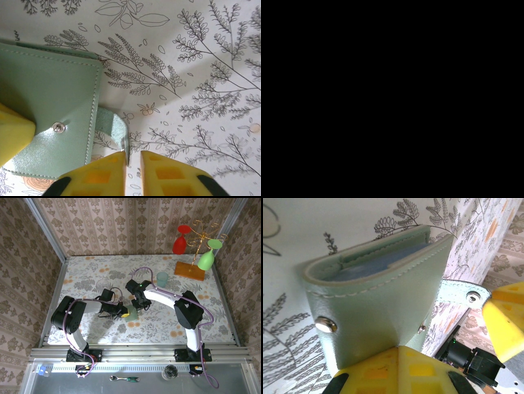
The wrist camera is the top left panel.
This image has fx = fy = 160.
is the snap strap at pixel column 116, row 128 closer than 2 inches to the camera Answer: No
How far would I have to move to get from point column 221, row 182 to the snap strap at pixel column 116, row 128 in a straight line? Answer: 4.8 inches
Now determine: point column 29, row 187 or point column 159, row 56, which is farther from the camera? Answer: Point column 29, row 187
